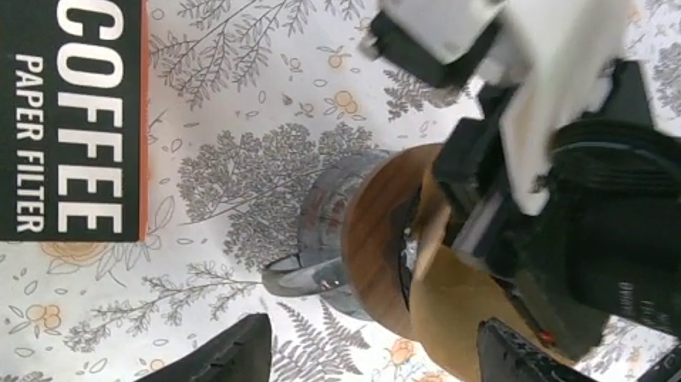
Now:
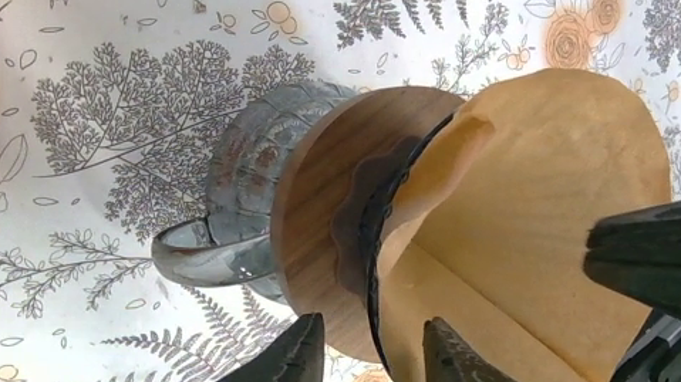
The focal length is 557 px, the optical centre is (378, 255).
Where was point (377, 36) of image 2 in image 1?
[419, 109]
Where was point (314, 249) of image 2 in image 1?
[367, 256]
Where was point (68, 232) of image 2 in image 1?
[199, 263]
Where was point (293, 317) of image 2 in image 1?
[362, 329]
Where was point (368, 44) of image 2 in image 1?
[412, 116]
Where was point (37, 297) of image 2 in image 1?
[178, 310]
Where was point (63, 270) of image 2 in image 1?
[195, 290]
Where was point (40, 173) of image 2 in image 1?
[182, 222]
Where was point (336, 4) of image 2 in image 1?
[386, 89]
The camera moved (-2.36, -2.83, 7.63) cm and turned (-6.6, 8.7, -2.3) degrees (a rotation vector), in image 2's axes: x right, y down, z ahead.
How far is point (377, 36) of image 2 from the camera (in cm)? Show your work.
Match in image 1: (419, 109)
Lens distortion: small
Without the rotation = (419, 109) rotated by (6.6, -8.7, 2.3) degrees = (342, 38)
Shift in x = 342 - 377 = -35 px
Pixels from centre = 342 - 378 = -36 px
Depth = (focal length × move right - pixels from centre × move ahead) / shift = (557 × (-2.36) - (-36) × 7.63) / (-35) = (-1314.52 - (-274.68)) / (-35) = -1039.84 / (-35) = 29.7 cm
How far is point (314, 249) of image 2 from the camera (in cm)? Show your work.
Match in image 1: (367, 256)
Lens distortion: small
Without the rotation = (367, 256) rotated by (6.6, -8.7, 2.3) degrees = (282, 189)
Shift in y = 189 - 249 = -60 px
Pixels from centre = 189 - 255 = -66 px
Depth = (focal length × move down - pixels from centre × move ahead) / shift = (557 × (-2.83) - (-66) × 7.63) / (-60) = (-1576.31 - (-503.58)) / (-60) = -1072.73 / (-60) = 17.9 cm
